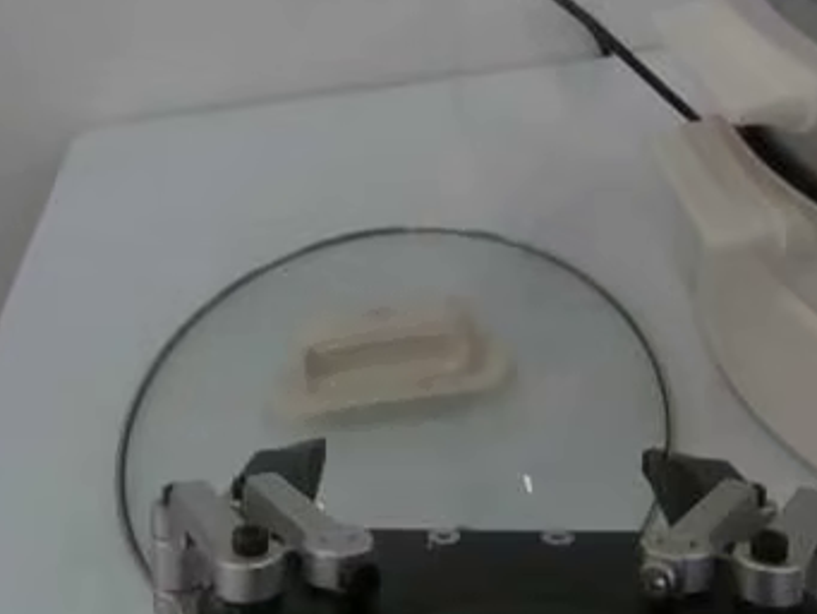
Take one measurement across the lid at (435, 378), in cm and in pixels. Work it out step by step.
True size ~ 27.7 cm
Opposite edges: (151, 380), (661, 378)
Size in the image = sqrt((661 - 151)**2 + (380 - 378)**2) = 510 px
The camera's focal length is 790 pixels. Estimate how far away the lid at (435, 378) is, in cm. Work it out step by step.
Distance = focal length * true size / size in the image = 790 * 27.7 / 510 = 42.9 cm
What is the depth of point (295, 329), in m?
0.456
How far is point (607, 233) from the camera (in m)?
0.507
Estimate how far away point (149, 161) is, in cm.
58.8
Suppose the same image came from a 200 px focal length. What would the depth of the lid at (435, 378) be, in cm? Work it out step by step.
Distance = focal length * true size / size in the image = 200 * 27.7 / 510 = 10.9 cm
